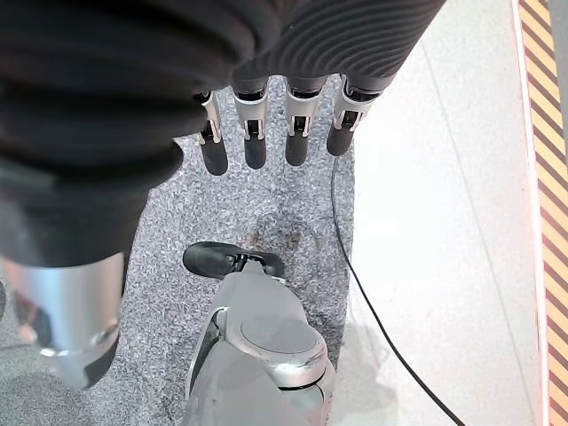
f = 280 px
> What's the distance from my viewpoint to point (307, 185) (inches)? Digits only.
24.0
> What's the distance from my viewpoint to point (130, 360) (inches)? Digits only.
22.5
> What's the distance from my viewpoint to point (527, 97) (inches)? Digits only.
27.3
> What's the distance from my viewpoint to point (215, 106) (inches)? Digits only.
4.8
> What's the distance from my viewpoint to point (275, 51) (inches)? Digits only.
3.1
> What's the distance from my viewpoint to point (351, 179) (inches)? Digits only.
24.5
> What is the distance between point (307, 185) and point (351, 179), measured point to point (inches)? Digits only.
3.9
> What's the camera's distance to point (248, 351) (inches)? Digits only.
7.5
